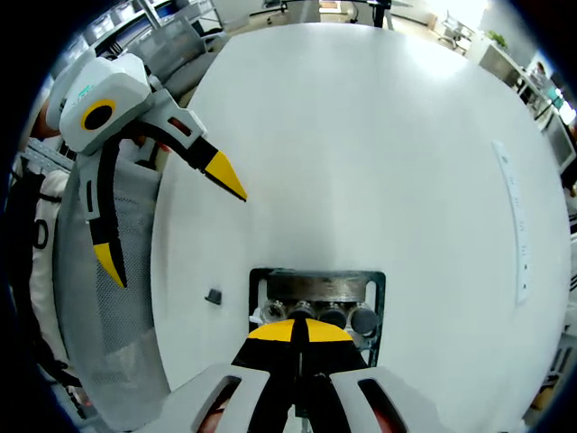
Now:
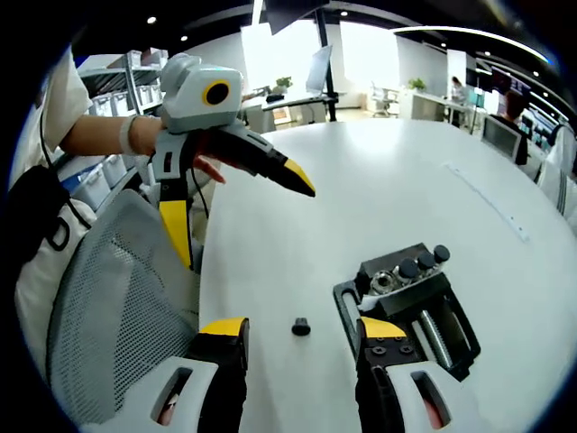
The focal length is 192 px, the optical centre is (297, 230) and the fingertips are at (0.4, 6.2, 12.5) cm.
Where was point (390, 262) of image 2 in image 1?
[299, 290]
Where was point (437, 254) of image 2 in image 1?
[354, 322]
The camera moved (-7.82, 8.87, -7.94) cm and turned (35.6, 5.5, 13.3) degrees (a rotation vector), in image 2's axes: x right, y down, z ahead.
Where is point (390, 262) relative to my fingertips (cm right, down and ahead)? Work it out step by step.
Match in image 1: (299, 290)
Lens distortion: small
Without the rotation = (299, 290) rotated by (-35.6, -5.5, -13.3) degrees = (317, 481)
Disparity in y = 481 - 262 = 219 px
Pixels from centre = 481 - 230 = 251 px
Depth = (focal length * move down - pixels from centre * move ahead) / disparity = (192 * 8.87 - 251 * (-7.94)) / 219 = (1703.04 - (-1992.94)) / 219 = 3695.98 / 219 = 16.9 cm
Right of the camera ≈ 9.0 cm
Down from the camera ≈ 3.1 cm
From the fingertips = (right, down, depth) - fingertips = (9.0, 3.1, 16.9) - (0.4, 6.2, 12.5) = (8.6, -3.1, 4.4) cm
If I closed now, would that point be between the fingertips? no
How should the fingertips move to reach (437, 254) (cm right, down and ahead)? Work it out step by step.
Match in image 1: (354, 322)
Lens distortion: significant, but it mostly cancels in the depth
Without the rotation = (354, 322) rotated by (-35.6, -5.5, -13.3) degrees = (423, 528)
Disparity in y = 528 - 254 = 274 px
Pixels from centre = 528 - 230 = 298 px
Depth = (focal length * move down - pixels from centre * move ahead) / disparity = (192 * 8.87 - 298 * (-7.94)) / 274 = (1703.04 - (-2366.12)) / 274 = 4069.16 / 274 = 14.9 cm
Right of the camera ≈ 13.5 cm
Down from the camera ≈ 2.4 cm
From the fingertips = (right, down, depth) - fingertips = (13.5, 2.4, 14.9) - (0.4, 6.2, 12.5) = (13.1, -3.8, 2.4) cm
If I closed now, would that point be between the fingertips? no
